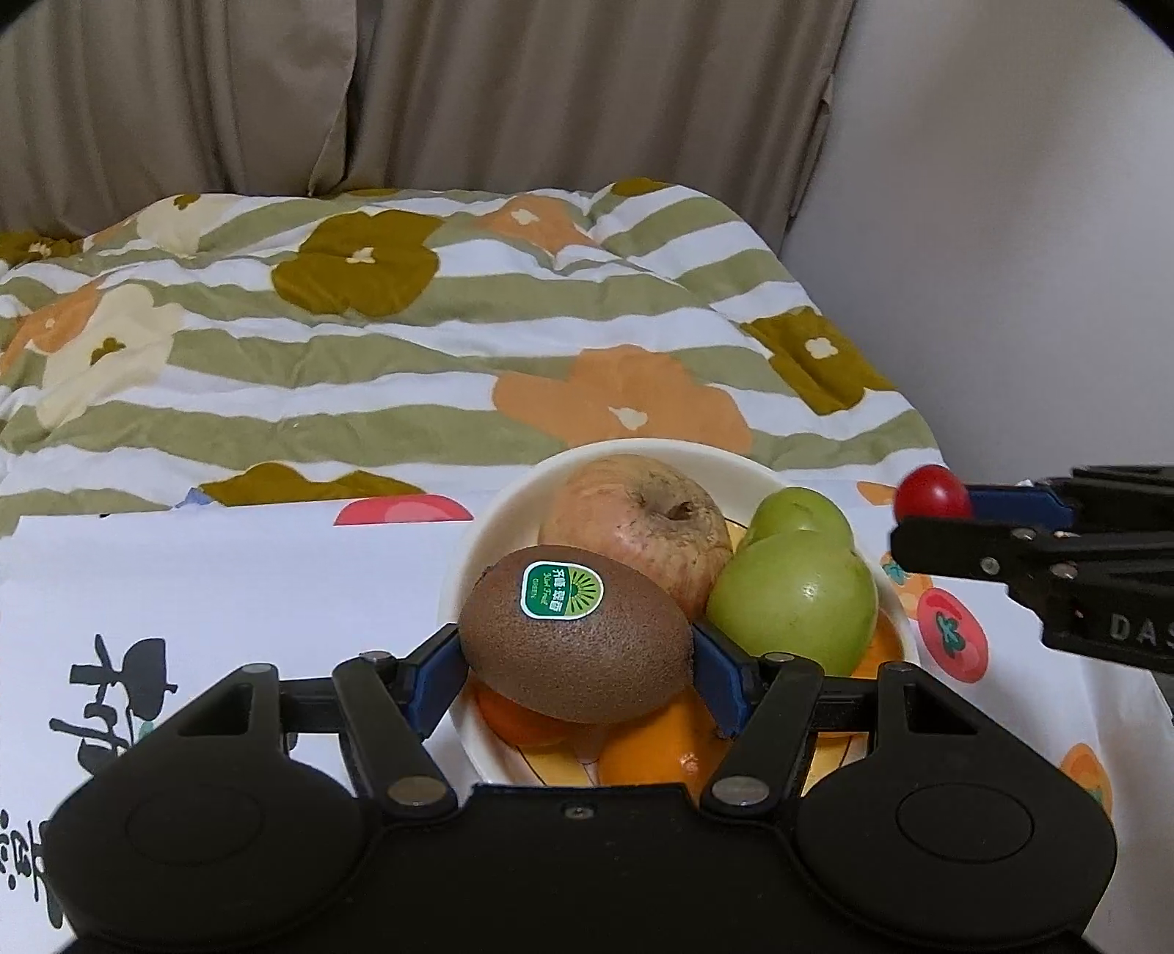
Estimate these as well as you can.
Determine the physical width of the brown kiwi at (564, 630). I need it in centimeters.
4.5 centimeters
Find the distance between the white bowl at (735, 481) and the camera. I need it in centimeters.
26.3 centimeters
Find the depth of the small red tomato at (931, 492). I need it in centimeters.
15.3 centimeters
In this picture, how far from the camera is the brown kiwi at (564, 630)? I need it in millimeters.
134 millimeters
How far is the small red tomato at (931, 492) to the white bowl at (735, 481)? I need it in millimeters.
117 millimeters
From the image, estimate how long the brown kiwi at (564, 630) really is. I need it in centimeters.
6.5 centimeters
